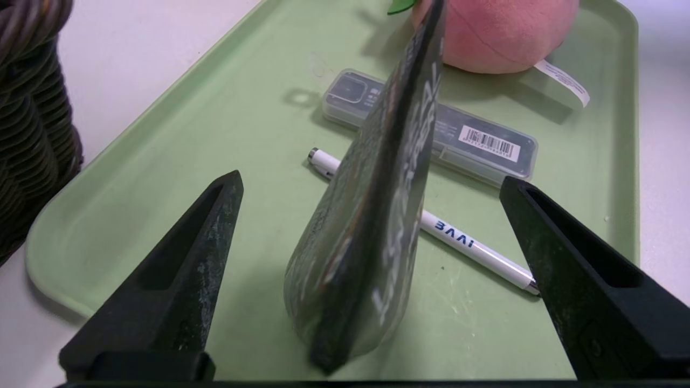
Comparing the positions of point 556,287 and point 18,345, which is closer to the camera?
point 556,287

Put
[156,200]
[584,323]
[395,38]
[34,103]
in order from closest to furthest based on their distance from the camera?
[584,323]
[34,103]
[156,200]
[395,38]

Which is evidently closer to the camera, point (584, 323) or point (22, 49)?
point (584, 323)

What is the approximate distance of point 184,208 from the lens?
0.585 ft

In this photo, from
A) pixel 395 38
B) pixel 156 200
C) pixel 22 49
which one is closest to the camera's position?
pixel 22 49

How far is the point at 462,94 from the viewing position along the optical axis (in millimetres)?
235

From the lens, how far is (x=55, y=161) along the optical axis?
6.09 inches

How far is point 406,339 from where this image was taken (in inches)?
6.04

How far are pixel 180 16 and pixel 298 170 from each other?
17.2cm

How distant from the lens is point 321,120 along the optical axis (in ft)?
0.704

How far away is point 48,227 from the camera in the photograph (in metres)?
0.159

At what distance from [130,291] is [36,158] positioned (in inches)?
4.39

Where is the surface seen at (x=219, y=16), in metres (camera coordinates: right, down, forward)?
(-0.096, -0.138, 0.265)

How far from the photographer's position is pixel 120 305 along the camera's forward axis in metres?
0.069

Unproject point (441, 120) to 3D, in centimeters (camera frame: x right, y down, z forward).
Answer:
(5.6, -4.4, 20.2)

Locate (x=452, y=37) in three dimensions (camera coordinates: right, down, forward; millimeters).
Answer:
(65, -96, 209)

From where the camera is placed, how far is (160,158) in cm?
19.3

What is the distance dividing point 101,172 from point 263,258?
9.8 cm

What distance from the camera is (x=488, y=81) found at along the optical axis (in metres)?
0.244

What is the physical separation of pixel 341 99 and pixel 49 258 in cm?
16.4

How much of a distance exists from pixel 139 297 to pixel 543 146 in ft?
0.748

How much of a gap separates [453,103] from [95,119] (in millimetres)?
225
